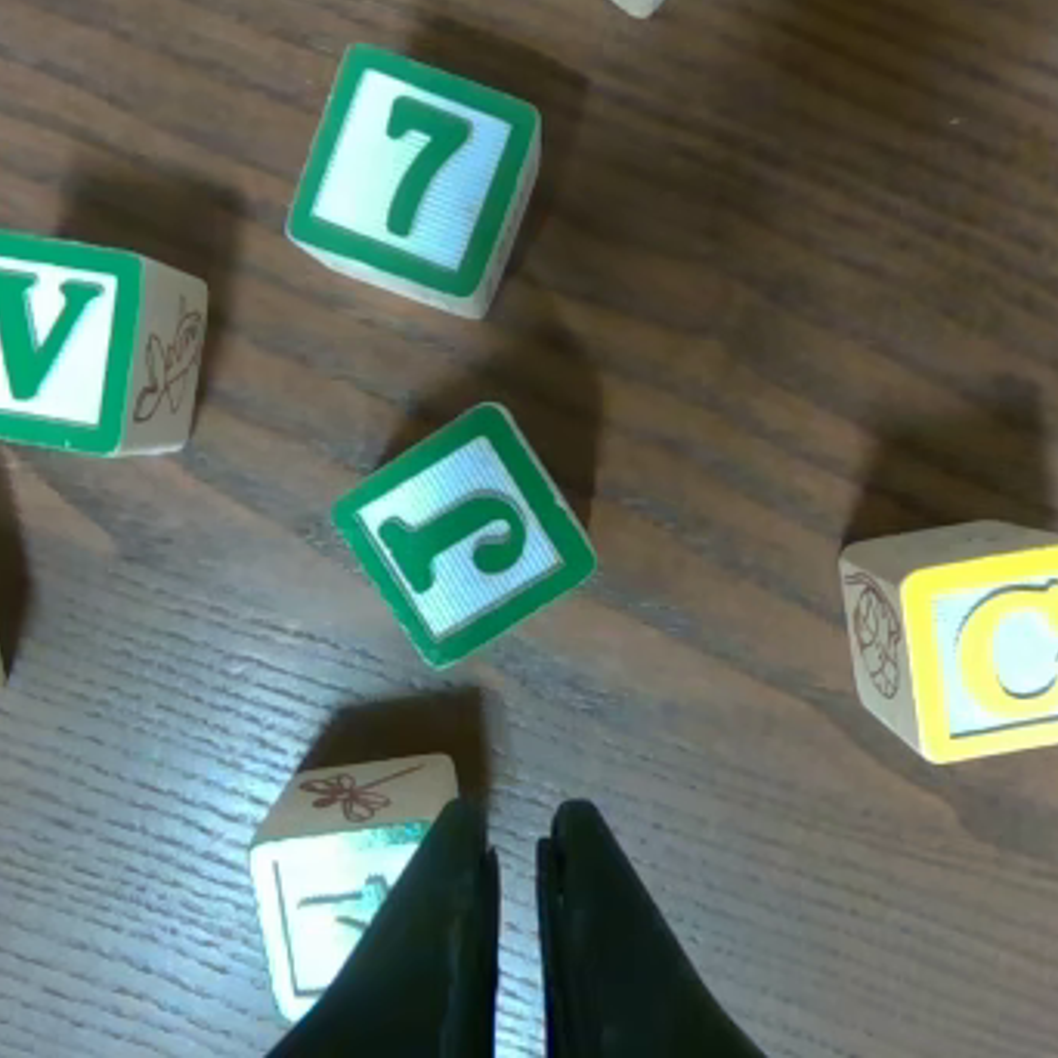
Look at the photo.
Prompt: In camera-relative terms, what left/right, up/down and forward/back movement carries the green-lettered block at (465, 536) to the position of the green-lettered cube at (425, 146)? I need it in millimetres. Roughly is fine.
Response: 6 to the left, 56 up, 4 back

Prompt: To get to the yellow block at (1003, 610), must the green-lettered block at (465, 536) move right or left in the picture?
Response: right

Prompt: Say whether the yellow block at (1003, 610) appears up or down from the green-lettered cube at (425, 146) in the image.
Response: down

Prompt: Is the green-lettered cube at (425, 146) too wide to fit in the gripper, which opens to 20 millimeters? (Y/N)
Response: Y.

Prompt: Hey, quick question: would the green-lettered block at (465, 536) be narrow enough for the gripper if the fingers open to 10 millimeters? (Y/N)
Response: N.

